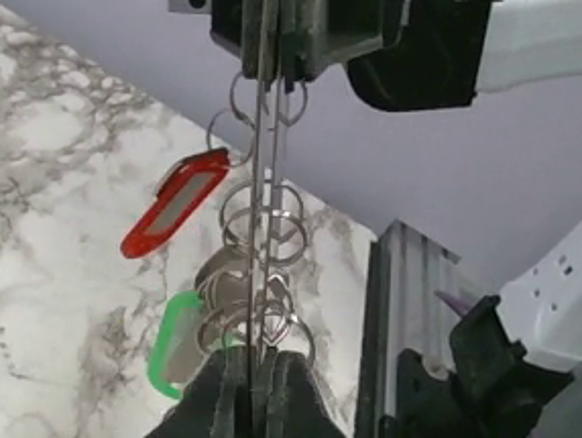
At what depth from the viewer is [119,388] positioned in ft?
1.748

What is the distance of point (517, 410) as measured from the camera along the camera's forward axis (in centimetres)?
58.0

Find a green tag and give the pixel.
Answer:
[171, 345]

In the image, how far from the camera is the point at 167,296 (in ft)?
2.056

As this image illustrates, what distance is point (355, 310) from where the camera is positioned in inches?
29.64

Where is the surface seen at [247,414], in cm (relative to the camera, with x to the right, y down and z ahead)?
(-0.6, 2.9, 11.6)

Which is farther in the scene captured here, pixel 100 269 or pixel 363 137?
pixel 363 137

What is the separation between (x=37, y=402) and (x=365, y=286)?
0.385 meters

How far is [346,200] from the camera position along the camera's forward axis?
90.0 cm

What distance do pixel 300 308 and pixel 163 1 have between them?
0.339 metres

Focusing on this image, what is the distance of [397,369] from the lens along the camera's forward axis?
720 millimetres

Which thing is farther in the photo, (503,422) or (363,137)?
(363,137)

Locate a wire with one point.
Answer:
[269, 229]

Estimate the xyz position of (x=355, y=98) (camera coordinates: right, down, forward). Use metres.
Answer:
(0.066, -0.123, 0.836)

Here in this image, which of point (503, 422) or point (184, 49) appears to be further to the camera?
point (184, 49)

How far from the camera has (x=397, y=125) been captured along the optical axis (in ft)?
2.783

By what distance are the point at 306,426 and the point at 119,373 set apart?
46.4 cm

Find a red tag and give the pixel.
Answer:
[173,202]

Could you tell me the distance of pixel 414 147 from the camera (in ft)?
2.829

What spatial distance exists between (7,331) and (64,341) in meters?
0.038
